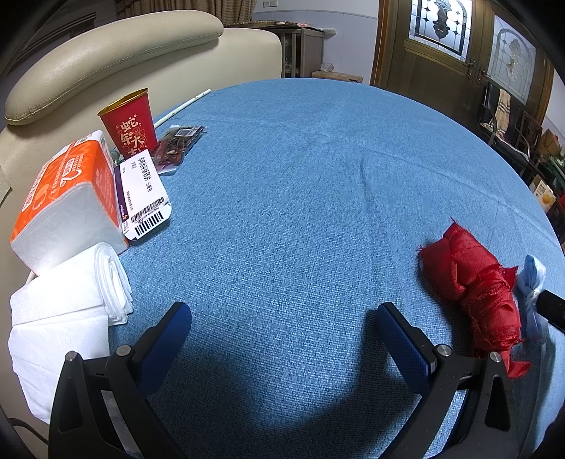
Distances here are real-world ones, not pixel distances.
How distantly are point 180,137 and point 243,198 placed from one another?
0.136 meters

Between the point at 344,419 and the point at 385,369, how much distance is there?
0.112 ft

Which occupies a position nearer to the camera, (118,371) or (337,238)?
(118,371)

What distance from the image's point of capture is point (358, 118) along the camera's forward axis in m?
0.271

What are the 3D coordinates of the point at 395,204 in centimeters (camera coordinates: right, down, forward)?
(9.5, -3.2, 16.1)

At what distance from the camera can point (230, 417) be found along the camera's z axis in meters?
0.079

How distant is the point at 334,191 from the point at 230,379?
0.152 meters

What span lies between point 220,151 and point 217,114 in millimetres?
130

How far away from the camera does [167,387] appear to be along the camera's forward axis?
85 mm

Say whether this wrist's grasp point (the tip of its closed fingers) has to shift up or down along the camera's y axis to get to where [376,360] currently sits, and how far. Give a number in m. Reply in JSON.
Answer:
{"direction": "down", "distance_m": 0.028}

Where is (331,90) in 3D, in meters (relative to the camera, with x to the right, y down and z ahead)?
(0.104, -0.320, 0.367)

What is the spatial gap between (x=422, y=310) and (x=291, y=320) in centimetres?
8.2

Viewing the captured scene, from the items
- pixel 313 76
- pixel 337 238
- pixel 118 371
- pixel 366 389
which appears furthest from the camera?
pixel 313 76

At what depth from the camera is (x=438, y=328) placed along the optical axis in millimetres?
101

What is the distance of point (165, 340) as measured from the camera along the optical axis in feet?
0.254

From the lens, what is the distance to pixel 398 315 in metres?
0.089

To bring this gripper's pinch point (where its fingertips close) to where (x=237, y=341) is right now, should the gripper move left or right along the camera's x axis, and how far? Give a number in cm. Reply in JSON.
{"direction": "left", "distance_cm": 2.3}

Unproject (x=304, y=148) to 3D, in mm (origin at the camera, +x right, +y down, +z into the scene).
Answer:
(24, -99, 210)

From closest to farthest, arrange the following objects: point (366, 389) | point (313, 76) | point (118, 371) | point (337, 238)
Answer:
point (118, 371) → point (366, 389) → point (337, 238) → point (313, 76)

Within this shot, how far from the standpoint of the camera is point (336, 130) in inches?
9.47

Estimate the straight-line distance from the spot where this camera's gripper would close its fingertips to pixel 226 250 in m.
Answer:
0.046

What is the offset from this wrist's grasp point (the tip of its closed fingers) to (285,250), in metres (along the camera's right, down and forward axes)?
(0.002, -0.030, 0.006)

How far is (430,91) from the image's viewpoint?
4.779 feet

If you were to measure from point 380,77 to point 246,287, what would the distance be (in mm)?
2531

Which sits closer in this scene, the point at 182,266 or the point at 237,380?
the point at 237,380

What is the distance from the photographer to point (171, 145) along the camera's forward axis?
208 mm

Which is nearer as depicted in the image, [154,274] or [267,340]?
[267,340]
